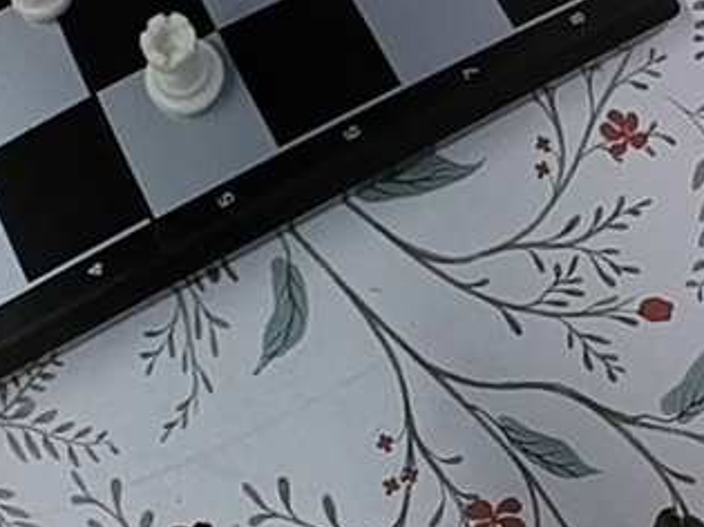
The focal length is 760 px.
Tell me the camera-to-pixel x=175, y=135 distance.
0.166m.
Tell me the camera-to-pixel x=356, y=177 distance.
0.168m.
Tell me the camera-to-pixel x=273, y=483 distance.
0.177m.
